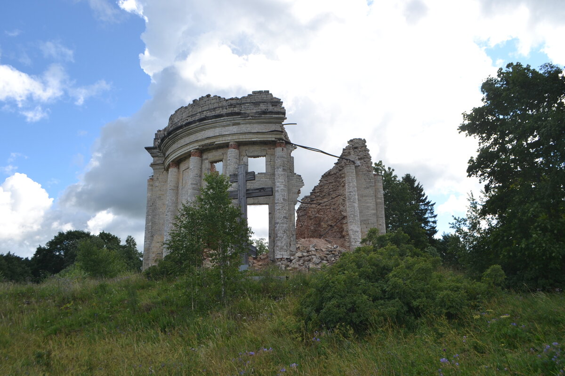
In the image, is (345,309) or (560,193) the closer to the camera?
(345,309)

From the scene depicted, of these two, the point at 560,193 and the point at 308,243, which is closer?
the point at 560,193

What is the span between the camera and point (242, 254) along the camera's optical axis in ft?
37.0

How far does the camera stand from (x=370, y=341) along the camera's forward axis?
6.63 metres

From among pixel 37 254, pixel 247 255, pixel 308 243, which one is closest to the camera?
pixel 247 255

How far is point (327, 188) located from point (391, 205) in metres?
10.3

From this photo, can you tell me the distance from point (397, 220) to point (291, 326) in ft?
75.1

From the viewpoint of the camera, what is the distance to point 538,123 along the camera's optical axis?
39.1ft

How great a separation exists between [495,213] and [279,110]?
10146 mm

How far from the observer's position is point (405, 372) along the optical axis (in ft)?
16.9

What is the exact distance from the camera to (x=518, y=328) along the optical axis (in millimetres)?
6223

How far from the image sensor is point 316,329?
726 centimetres

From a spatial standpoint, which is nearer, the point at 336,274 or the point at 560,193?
the point at 336,274

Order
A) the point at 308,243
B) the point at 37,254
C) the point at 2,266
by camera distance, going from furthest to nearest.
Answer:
the point at 37,254 → the point at 2,266 → the point at 308,243

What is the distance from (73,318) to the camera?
386 inches

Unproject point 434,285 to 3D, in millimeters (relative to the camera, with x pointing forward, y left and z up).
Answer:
(8008, -3154, -2023)

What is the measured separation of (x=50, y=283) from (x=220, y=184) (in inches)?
302

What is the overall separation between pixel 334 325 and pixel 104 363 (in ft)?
13.8

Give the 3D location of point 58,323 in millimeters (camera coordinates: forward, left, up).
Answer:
(9516, 5520, -3342)

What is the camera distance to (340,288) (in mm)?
7523

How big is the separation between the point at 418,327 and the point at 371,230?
5478mm

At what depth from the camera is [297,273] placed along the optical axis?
13.4 m

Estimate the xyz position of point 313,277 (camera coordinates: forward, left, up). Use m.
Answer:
(9.62, -0.77, -2.23)
